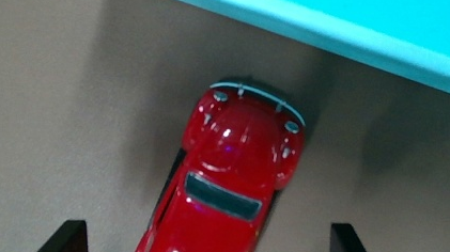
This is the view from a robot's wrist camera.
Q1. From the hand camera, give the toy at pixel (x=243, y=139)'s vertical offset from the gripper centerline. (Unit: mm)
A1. Up 37 millimeters

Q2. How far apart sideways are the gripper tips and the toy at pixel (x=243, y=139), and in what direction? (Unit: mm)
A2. Right 12 millimeters

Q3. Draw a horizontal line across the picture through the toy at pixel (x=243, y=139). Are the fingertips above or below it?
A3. Below

